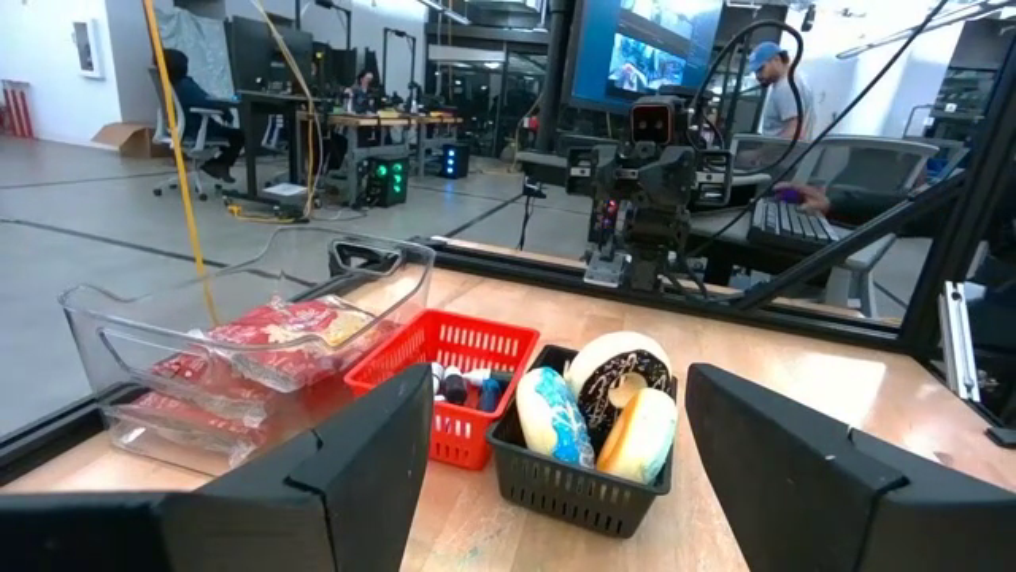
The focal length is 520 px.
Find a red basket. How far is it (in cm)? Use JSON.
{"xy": [456, 340], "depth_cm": 48.4}
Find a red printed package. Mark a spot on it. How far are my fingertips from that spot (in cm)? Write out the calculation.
Where the fingertips would meet: pixel (560, 381), depth: about 11.0 cm
Red printed package: pixel (161, 413), depth: about 34.3 cm
Ahead = object depth - fingertip depth = 34.3 - 11.0 = 23.3 cm
Right of the fingertips: about -24.7 cm
Down from the fingertips: about 6.4 cm
Straight-line distance = sqrt(ahead^2 + right^2 + down^2) = sqrt(23.3^2 + (-24.7)^2 + 6.4^2) = 34.6 cm
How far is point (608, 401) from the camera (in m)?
0.37
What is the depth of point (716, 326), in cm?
68.5
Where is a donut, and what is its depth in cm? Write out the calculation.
Position in the image: (640, 439)
Edges: (614, 423), (669, 450)
Size in pixels = sqrt((669 - 614)^2 + (450 - 423)^2) = 61 px
True size: about 3.8 cm
Depth = focal length * true size / size in pixels = 520 * 3.8 / 61 = 32.4 cm
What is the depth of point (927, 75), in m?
4.29
